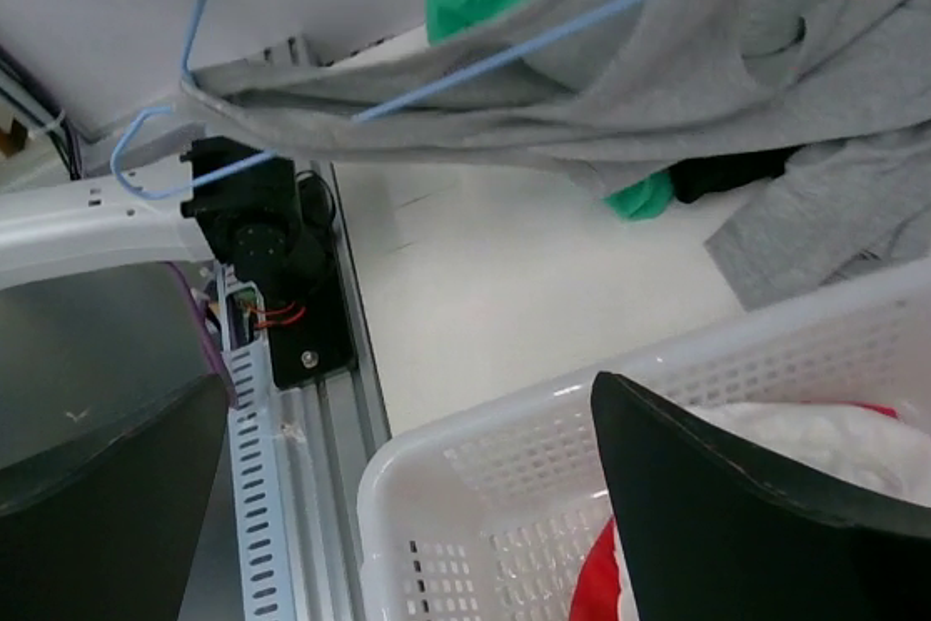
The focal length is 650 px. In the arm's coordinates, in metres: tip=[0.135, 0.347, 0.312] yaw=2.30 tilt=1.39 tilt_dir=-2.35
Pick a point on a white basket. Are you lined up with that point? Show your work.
White basket: at (483, 506)
Spot straight below the gripper: (561, 564)
Error right in the picture ≈ -0.043 m
Error up in the picture ≈ 0.033 m
Picture right, in the arm's axes = (cos(yaw), sin(yaw)) = (cos(2.30), sin(2.30)) = (-0.666, 0.746)
Picture up, in the arm's axes = (-sin(yaw), cos(yaw)) = (-0.746, -0.666)
Move = error right × picture right + error up × picture up = -0.043 × (-0.666, 0.746) + 0.033 × (-0.746, -0.666) = (0.004, -0.054) m
New position = tip + move = (0.135, 0.347) + (0.004, -0.054) = (0.139, 0.293) m
Length of the move = √(0.004² + (-0.054)²) = 0.054 m
Lined up (within 0.02 m)? 0.054 ≥ 0.02, so no
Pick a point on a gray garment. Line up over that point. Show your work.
Gray garment: at (865, 194)
Spot straight below the gripper: (561, 564)
Error right in the picture ≈ 0.205 m
Error up in the picture ≈ 0.190 m
Picture right, in the arm's axes = (cos(yaw), sin(yaw)) = (cos(2.30), sin(2.30)) = (-0.666, 0.746)
Picture up, in the arm's axes = (-sin(yaw), cos(yaw)) = (-0.746, -0.666)
Move = error right × picture right + error up × picture up = 0.205 × (-0.666, 0.746) + 0.190 × (-0.746, -0.666) = (-0.278, 0.026) m
New position = tip + move = (0.135, 0.347) + (-0.278, 0.026) = (-0.143, 0.373) m
Length of the move = √((-0.278)² + 0.026²) = 0.279 m
Lined up already (within 0.02 m)? 0.279 ≥ 0.02, so no
